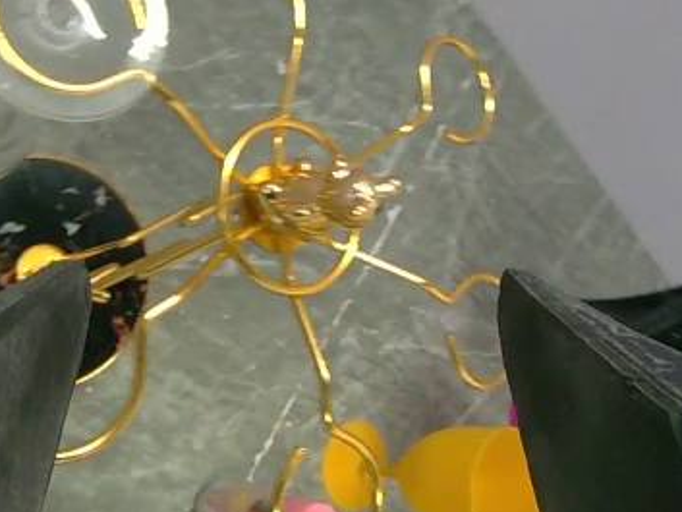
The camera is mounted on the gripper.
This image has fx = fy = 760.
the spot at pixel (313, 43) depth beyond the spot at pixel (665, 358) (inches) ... 23
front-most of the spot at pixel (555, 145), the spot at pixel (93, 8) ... spot at pixel (93, 8)
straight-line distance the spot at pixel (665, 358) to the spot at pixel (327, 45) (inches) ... 25
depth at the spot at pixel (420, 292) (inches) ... 29
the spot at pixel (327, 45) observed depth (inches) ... 27
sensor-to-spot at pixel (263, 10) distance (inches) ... 26
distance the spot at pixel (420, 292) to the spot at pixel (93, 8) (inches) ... 22
